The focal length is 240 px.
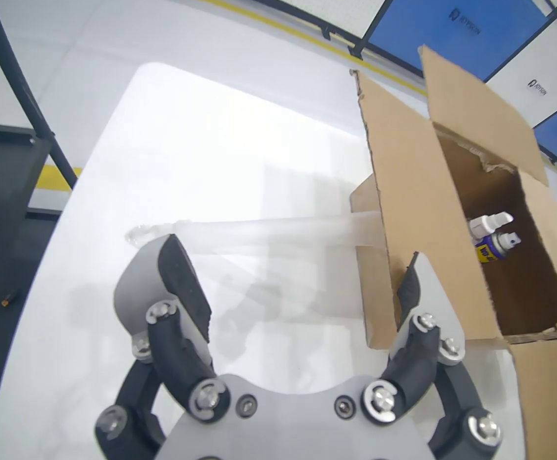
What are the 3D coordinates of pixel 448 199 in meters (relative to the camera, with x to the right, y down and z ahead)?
(0.139, -0.025, 0.181)

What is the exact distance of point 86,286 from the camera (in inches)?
8.66

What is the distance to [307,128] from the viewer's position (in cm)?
43.1

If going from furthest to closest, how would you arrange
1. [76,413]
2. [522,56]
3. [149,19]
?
[522,56] → [149,19] → [76,413]

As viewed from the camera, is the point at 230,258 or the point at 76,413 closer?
the point at 76,413

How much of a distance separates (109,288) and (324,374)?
0.793 ft

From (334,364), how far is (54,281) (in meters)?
0.295

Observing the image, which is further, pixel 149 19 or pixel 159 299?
pixel 149 19

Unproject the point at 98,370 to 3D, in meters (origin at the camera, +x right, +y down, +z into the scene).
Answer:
(-0.155, 0.119, 0.196)

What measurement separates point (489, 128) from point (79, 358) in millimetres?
531

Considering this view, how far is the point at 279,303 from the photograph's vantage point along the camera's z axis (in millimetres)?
275

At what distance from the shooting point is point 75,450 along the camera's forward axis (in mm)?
167

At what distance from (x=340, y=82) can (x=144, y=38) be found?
1.303 metres

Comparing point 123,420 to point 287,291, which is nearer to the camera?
point 123,420

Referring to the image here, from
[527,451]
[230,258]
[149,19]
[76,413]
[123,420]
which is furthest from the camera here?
[149,19]

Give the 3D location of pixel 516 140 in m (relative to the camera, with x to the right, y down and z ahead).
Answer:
(0.368, -0.141, 0.323)

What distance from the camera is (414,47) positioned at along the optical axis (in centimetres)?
202.0

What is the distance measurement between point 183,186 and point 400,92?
2.526 metres

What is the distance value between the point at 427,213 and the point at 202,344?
0.163 metres

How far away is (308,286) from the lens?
29.7cm

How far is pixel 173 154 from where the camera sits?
313mm

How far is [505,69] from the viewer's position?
2094 mm

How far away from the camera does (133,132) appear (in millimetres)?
307
